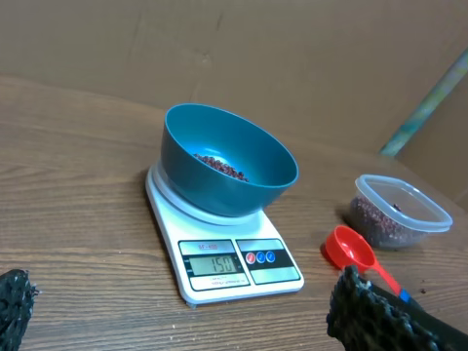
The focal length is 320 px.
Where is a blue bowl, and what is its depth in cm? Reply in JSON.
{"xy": [207, 132], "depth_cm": 44.1}
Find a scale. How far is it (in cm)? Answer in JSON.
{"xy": [232, 261], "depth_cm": 33.3}
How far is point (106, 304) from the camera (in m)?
0.264
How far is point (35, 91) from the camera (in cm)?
51.3
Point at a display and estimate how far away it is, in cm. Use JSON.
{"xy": [213, 264], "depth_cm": 32.0}
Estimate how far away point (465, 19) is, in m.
0.769
